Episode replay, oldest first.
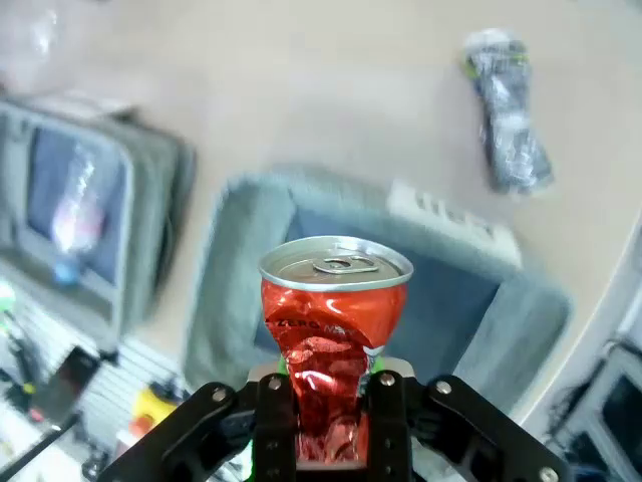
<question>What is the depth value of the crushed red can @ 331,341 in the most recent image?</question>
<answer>12 cm</answer>
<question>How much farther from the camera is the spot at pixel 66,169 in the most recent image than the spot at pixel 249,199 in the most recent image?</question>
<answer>6 cm</answer>
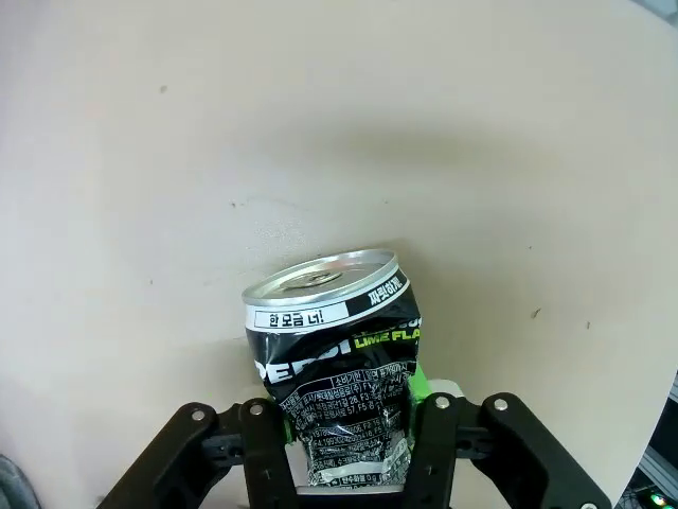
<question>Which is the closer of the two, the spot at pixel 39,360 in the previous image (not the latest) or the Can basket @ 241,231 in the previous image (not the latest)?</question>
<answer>the Can basket @ 241,231 in the previous image (not the latest)</answer>
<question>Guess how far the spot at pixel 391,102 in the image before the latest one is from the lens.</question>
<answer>30 cm</answer>
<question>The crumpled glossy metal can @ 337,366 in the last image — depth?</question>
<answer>11 cm</answer>
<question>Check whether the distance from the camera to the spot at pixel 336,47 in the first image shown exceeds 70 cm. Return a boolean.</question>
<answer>false</answer>
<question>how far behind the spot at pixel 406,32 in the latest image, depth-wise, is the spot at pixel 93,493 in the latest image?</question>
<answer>5 cm</answer>
